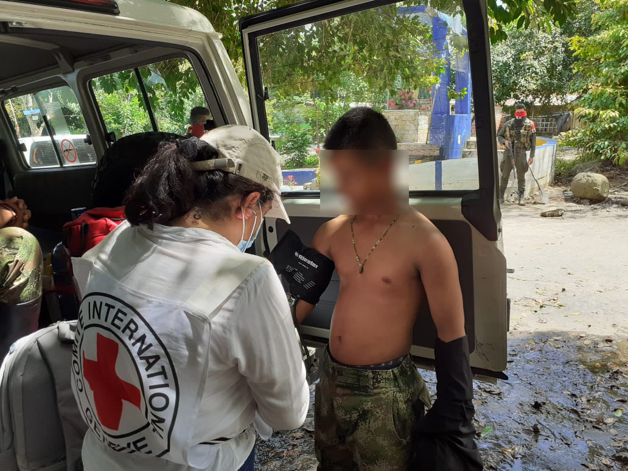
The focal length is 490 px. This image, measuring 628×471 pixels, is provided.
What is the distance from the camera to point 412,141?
6.81 ft

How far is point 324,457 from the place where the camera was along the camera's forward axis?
75.8 inches

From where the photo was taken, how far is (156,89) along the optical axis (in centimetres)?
343

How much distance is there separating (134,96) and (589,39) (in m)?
11.2

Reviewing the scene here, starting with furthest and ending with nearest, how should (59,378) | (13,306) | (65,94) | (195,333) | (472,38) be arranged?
(65,94) > (13,306) > (472,38) > (59,378) > (195,333)

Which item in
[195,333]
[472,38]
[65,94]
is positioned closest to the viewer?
[195,333]

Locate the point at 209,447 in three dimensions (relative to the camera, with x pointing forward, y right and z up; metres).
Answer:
(1.15, -0.25, -0.50)

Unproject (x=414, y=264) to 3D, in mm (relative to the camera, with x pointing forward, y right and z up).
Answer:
(1780, 369, -106)

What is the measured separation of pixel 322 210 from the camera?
82.7 inches

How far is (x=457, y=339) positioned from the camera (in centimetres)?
169

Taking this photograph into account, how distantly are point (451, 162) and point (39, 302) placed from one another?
2019mm

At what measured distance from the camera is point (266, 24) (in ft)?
7.92

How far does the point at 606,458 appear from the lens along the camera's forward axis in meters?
2.72

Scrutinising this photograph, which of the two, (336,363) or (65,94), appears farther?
(65,94)

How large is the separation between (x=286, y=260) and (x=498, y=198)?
93cm

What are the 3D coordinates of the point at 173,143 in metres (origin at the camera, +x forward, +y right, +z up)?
(1.31, -0.38, 0.25)

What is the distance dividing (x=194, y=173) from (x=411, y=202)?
124 cm

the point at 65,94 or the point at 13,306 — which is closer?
the point at 13,306

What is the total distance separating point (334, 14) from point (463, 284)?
1.35 metres

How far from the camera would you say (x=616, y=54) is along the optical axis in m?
10.8

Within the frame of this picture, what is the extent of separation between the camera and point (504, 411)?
3252 mm

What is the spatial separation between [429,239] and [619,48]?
11747 millimetres

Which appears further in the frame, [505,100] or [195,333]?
[505,100]
